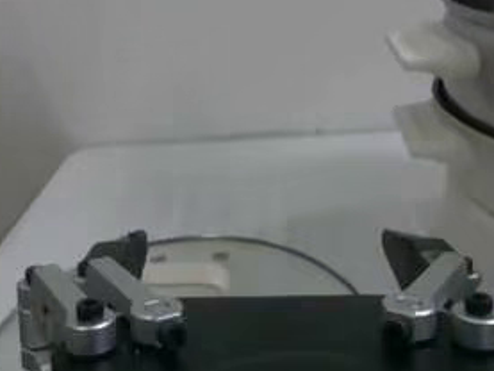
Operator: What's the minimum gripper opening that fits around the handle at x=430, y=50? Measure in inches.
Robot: 2.1 inches.
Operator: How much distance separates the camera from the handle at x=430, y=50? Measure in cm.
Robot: 36.8 centimetres.
